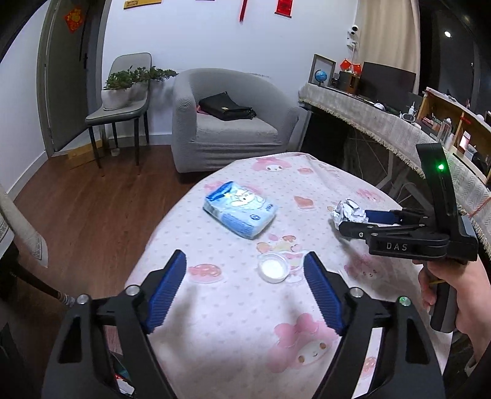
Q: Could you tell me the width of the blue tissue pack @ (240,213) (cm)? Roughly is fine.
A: Approx. 8 cm.
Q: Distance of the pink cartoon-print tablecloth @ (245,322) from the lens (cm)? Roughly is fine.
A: Approx. 13 cm.
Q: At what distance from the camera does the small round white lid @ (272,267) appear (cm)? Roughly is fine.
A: Approx. 17 cm.
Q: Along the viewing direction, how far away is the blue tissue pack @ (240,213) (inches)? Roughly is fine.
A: Approx. 8 in.
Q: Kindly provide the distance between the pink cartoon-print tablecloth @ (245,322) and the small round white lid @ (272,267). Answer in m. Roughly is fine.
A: Approx. 0.06 m.
